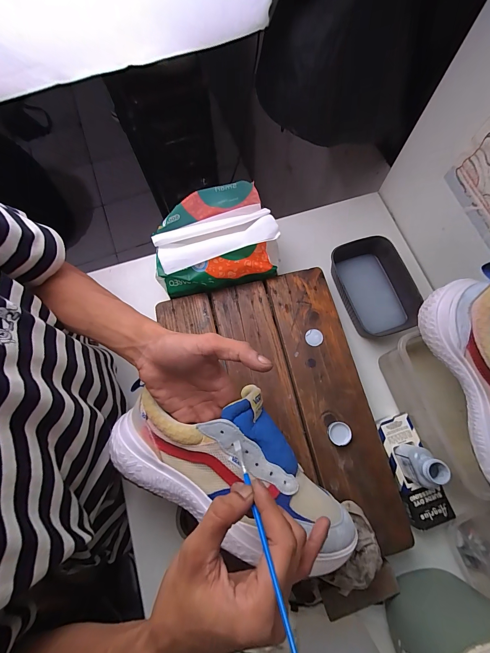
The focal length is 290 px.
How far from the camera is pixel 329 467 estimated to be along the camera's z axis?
0.394 meters

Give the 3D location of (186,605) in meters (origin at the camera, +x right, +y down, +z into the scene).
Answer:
(-0.040, 0.188, 0.192)

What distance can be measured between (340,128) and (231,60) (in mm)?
513

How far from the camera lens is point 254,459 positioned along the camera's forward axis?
298mm

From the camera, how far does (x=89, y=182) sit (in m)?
1.696

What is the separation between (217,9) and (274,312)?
1.227ft

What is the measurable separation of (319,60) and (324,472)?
1.919 feet

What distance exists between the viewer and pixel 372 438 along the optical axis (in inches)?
15.84

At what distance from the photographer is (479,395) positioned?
328 mm

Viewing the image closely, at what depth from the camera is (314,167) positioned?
1.071 m

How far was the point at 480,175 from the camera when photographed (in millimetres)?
380

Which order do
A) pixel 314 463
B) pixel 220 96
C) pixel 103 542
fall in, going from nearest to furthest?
1. pixel 314 463
2. pixel 103 542
3. pixel 220 96

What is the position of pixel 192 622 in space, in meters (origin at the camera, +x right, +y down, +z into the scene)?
(-0.034, 0.193, 0.186)

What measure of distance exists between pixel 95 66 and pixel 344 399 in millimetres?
545

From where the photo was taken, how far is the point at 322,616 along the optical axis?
1.226ft

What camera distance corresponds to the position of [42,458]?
10.85 inches

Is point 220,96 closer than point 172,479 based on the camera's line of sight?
No

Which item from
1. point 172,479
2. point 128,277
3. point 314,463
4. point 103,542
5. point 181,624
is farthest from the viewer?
point 128,277

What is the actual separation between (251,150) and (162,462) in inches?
47.19

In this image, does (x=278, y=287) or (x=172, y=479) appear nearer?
(x=172, y=479)

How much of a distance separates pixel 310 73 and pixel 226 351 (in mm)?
444

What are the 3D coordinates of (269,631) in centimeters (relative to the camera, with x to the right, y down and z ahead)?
(1.5, 18.5, 17.3)

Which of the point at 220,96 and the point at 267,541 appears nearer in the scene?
the point at 267,541
